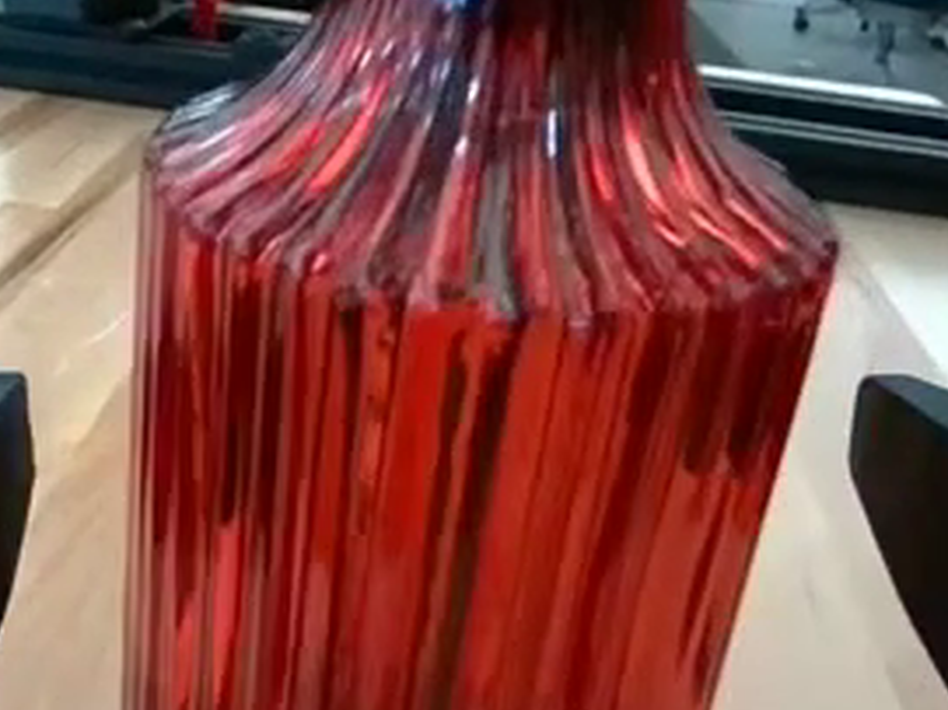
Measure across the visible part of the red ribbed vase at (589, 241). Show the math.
Physical size ≈ 5.2 cm
Edge pixels: (140, 227), (836, 250)
Apparent size = √((836 - 140)² + (250 - 227)²) = 696 px
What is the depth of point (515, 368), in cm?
7.3
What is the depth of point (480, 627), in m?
0.081
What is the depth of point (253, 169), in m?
0.081
